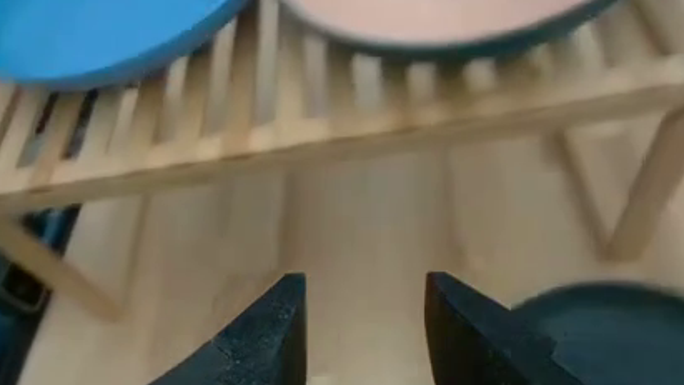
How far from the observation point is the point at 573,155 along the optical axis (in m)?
0.424

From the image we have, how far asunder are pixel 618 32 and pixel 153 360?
35.7 cm

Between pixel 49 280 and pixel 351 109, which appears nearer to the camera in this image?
pixel 351 109

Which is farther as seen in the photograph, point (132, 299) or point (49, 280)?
point (132, 299)

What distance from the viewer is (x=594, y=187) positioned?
0.404 metres

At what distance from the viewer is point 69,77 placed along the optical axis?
275mm

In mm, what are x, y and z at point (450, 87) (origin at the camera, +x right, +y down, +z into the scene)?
(52, -50, 263)

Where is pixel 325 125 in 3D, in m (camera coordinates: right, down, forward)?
(-0.008, -0.032, 0.264)

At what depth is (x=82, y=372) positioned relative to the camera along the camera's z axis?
39.1 cm

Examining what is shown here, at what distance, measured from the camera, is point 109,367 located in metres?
0.390

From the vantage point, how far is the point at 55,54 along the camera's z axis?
1.034 feet

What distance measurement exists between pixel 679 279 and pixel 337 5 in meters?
0.278

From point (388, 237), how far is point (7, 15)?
0.987 ft

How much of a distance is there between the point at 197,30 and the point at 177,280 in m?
0.219

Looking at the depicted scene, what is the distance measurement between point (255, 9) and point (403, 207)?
0.612 feet

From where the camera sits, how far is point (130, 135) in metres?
0.286

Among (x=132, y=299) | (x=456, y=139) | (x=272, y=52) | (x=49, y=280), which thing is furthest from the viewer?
(x=132, y=299)

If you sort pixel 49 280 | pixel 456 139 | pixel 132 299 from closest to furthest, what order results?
pixel 456 139
pixel 49 280
pixel 132 299

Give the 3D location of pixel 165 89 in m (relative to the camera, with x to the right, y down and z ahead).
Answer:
(-0.102, -0.059, 0.307)

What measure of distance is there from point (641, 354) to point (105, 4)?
39.3 centimetres

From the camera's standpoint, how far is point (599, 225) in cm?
38.5

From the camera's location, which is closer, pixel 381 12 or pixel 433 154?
pixel 381 12

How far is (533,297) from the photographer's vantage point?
1.118 feet
